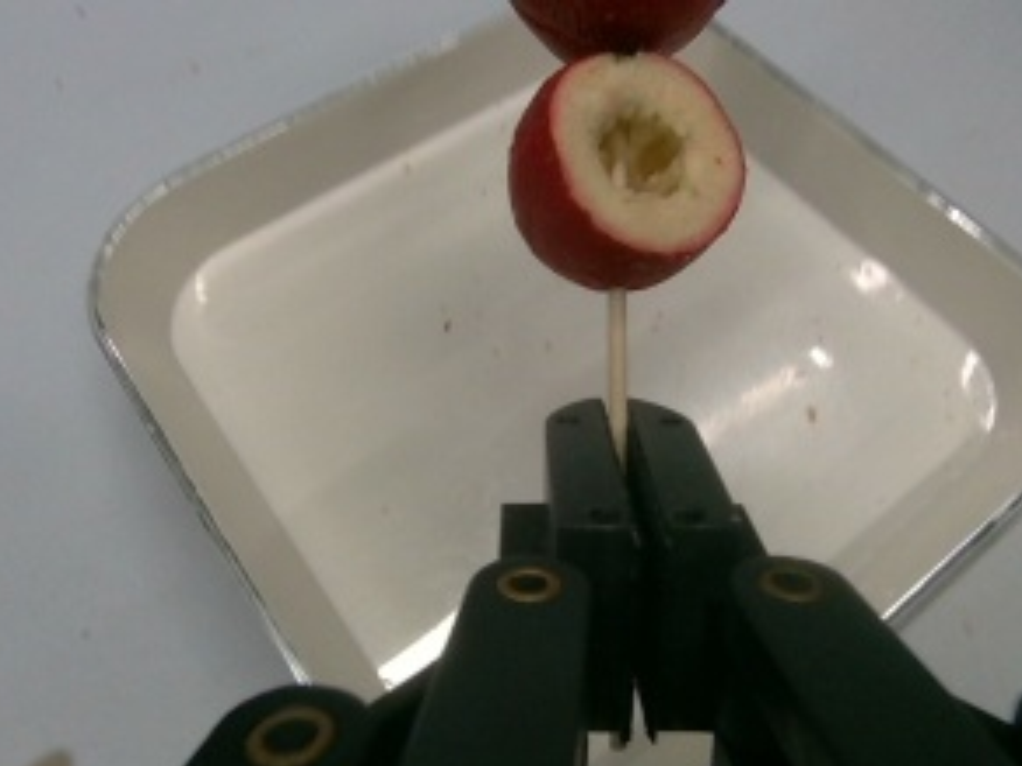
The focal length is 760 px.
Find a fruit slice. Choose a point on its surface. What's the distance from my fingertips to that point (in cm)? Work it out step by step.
Where the fingertips would meet: at (597, 470), depth ≈ 11.4 cm
Fruit slice: at (628, 152), depth ≈ 8.3 cm
Ahead = object depth − fingertip depth = 8.3 − 11.4 = -3.1 cm
Right of the fingertips ≈ 0.1 cm
Down from the fingertips ≈ -3.7 cm
Distance = √(ahead² + right² + down²) = √((-3.1)² + 0.1² + (-3.7)²) = 4.8 cm
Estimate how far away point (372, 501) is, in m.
0.142
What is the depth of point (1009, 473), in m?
0.134
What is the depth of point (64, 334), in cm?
16.1
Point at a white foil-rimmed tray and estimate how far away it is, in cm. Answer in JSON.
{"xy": [348, 341], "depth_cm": 15.7}
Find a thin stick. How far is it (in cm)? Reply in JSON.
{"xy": [617, 292], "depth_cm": 9.1}
